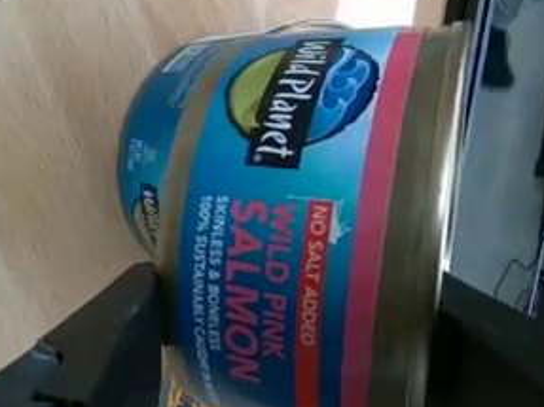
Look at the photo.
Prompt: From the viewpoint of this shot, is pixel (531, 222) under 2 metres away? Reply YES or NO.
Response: NO.

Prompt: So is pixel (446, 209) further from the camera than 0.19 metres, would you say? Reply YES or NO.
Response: NO.

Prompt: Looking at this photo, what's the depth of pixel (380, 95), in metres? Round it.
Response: 0.09

